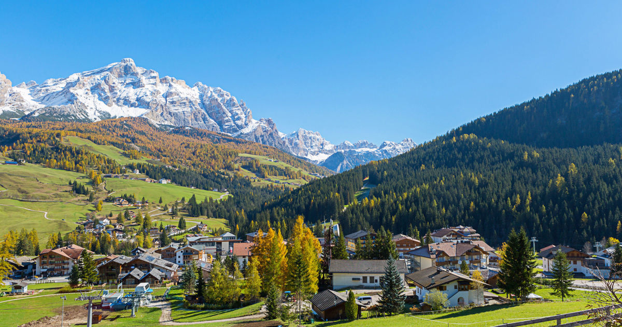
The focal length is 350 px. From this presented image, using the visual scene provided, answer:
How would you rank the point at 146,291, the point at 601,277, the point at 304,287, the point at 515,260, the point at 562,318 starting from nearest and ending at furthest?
the point at 601,277 → the point at 562,318 → the point at 515,260 → the point at 304,287 → the point at 146,291

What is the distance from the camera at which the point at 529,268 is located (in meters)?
46.1

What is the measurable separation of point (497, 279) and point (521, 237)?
16764 millimetres

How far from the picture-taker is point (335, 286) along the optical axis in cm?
6462

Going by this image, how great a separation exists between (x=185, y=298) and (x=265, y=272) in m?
16.8

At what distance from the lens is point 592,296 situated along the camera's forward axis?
1155 cm

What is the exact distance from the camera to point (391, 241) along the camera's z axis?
79062mm

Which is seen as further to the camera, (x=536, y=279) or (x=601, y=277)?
(x=536, y=279)

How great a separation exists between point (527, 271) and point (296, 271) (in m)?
31.5

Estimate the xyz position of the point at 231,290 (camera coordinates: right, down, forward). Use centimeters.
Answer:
(-1332, 2131, 5931)

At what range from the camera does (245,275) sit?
7200 cm

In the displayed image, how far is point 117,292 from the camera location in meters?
71.6

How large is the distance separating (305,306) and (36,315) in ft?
136

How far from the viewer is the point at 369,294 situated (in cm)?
5806

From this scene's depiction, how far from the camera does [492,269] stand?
75.4 m

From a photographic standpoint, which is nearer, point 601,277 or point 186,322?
point 601,277

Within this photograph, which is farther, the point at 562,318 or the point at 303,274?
the point at 303,274

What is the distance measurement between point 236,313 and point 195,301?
13340 millimetres

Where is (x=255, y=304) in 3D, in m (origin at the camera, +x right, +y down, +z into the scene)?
(-9.05, 22.94, 57.53)

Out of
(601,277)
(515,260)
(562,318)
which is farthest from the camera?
(515,260)

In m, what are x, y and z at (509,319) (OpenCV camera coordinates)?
(17.43, 13.71, 31.06)

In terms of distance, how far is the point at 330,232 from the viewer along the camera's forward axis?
71.5 meters

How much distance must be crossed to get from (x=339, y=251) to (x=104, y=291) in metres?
48.4
